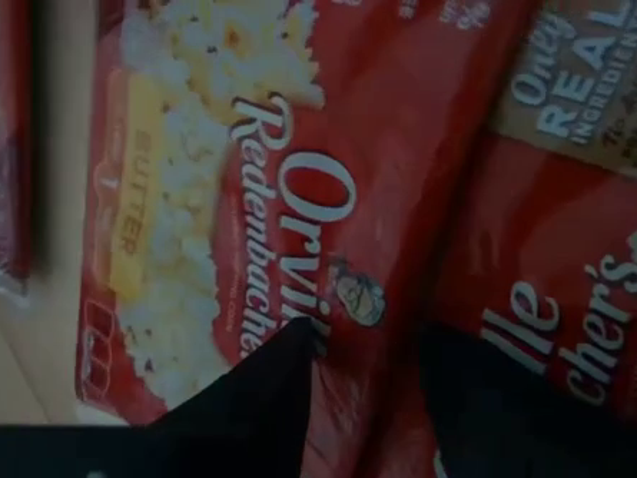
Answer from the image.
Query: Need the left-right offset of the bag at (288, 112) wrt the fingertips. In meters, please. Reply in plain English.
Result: Looks like 0.019 m left.
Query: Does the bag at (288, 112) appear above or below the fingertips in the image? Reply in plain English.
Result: The bag at (288, 112) appears above the fingertips in the image.
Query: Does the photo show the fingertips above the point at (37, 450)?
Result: Yes.
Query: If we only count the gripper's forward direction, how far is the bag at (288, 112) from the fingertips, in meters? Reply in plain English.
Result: 0.009 m.
